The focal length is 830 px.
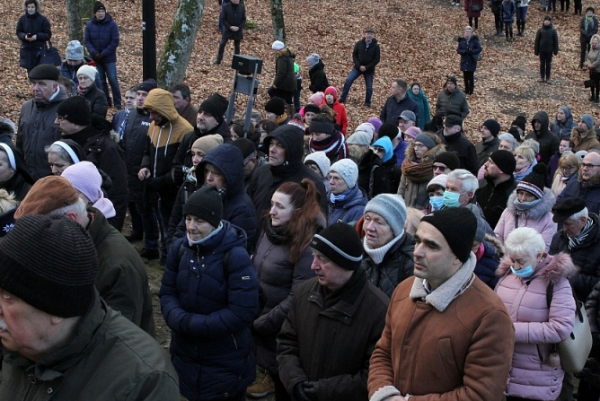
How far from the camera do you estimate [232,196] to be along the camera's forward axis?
6.31 meters

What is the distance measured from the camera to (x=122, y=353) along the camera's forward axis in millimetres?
2432

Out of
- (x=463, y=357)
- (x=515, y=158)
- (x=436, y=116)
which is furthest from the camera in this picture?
(x=436, y=116)

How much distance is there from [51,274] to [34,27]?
1440cm

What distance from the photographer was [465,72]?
73.2 ft

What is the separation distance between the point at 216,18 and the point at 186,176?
19416mm

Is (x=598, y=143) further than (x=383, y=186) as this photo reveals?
Yes

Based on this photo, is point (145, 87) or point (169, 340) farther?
point (145, 87)

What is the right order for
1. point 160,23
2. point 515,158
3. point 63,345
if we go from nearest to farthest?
point 63,345, point 515,158, point 160,23

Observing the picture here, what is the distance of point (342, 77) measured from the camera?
22.4 metres

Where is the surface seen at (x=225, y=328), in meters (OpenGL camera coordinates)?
(-0.44, -0.76, -4.94)

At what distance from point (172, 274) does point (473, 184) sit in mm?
2919

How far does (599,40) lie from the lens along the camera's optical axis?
70.8ft

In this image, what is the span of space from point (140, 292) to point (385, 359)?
1262 millimetres

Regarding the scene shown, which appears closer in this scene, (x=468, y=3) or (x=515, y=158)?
(x=515, y=158)

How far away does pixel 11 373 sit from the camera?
2.46 metres

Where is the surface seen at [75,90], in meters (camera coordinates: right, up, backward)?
(-2.81, 1.39, -10.43)

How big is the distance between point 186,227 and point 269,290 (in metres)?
0.87

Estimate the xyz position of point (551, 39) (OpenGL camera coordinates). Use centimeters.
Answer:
(708, 453, -2328)

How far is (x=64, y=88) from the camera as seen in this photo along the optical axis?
8.59 metres

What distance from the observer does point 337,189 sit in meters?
6.78

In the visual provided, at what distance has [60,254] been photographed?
236 centimetres

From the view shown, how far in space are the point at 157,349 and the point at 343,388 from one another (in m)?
1.99
